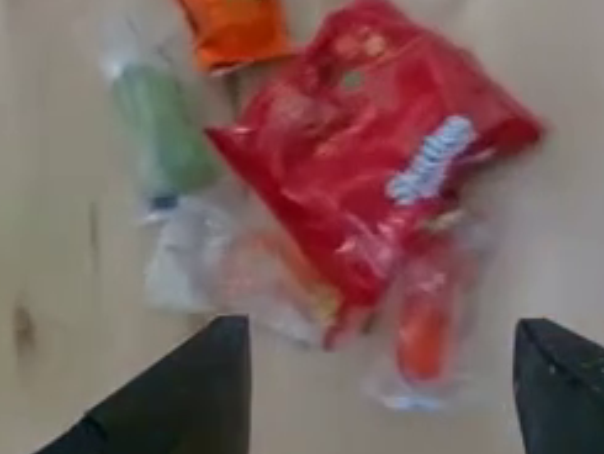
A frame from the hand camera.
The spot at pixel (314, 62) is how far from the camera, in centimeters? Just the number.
25.1
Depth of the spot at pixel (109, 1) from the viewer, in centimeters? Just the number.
29.2
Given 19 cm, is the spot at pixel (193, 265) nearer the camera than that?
no
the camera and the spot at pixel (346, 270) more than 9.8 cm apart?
yes
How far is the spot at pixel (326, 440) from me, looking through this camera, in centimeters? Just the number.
24.6
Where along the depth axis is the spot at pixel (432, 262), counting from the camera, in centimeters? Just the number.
23.6
